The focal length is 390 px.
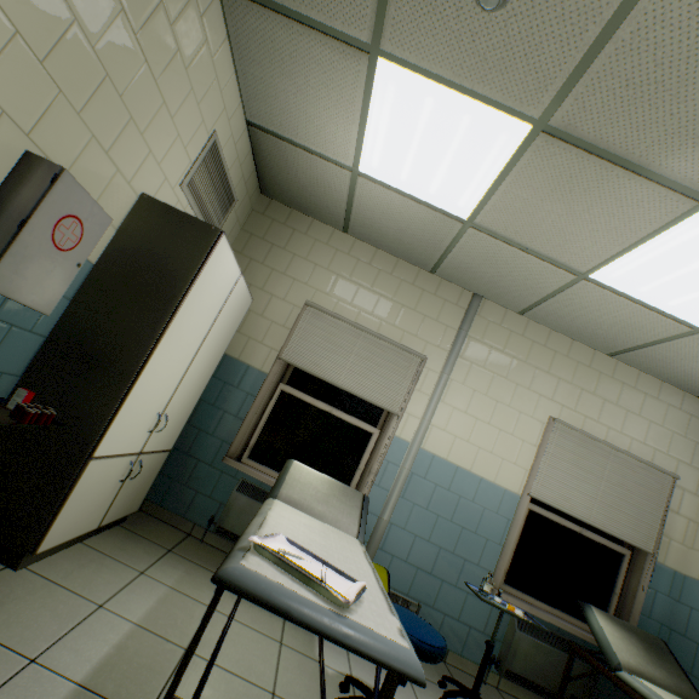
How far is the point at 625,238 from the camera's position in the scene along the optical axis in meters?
2.66

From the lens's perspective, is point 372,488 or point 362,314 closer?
point 372,488

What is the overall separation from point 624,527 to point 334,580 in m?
3.46

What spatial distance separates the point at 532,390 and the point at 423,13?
324 centimetres

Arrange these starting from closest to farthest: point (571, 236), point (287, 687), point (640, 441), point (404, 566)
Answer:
point (287, 687)
point (571, 236)
point (404, 566)
point (640, 441)

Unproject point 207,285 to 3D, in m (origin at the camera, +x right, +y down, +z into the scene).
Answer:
(-0.91, -0.41, 2.46)

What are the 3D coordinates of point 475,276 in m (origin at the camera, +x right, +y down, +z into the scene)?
(1.21, -0.70, 3.83)

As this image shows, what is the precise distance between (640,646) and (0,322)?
194 inches

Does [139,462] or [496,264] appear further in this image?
[496,264]

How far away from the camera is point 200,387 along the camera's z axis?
3.18 meters

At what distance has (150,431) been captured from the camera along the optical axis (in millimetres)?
2556

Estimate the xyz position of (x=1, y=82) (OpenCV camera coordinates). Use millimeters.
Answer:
(-1299, -992, 1429)

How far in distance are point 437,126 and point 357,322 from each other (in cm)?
191

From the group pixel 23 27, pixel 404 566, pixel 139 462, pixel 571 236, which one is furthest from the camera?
pixel 404 566

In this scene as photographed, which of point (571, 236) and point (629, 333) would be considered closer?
point (571, 236)

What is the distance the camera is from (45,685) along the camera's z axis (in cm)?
137

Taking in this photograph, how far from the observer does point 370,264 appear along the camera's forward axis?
412cm

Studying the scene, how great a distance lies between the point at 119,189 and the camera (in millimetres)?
2211

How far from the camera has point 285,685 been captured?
6.64 ft

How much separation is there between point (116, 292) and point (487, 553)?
3.71 metres

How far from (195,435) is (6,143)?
2618 millimetres

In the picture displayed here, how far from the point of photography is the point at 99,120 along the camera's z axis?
6.23 ft

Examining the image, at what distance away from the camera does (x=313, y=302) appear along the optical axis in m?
3.89
